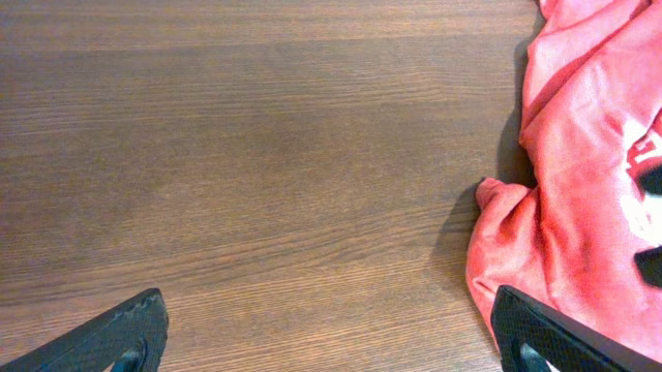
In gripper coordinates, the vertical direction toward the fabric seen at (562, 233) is down.
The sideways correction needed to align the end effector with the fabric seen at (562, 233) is 23.4 cm right.
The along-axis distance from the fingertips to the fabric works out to 21.3 cm.
